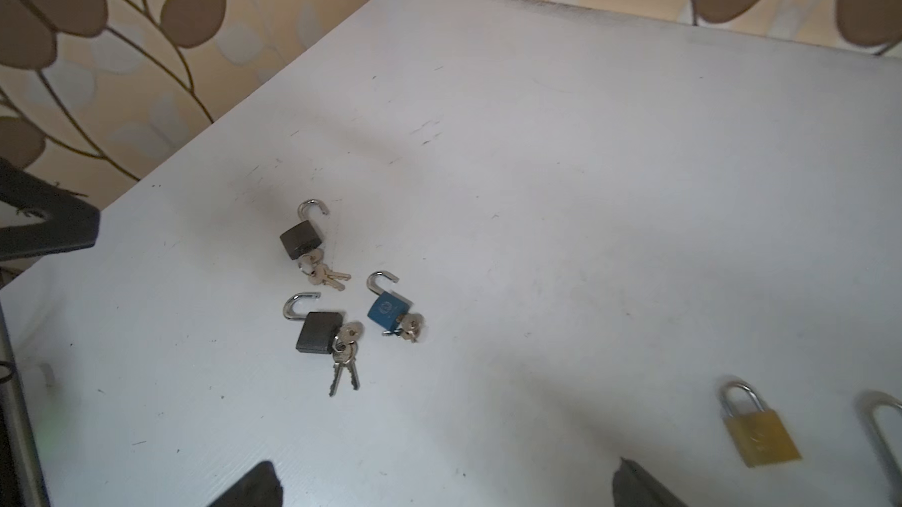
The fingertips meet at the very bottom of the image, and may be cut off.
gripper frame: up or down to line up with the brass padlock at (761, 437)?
down
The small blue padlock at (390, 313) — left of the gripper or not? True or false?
true
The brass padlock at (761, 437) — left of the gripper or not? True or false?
false
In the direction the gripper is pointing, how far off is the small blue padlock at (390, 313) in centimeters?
16.5 cm
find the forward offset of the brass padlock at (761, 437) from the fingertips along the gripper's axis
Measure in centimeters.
6.6 cm
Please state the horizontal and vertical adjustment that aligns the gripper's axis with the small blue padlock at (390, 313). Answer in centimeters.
4.2 cm to the left, 4.8 cm down
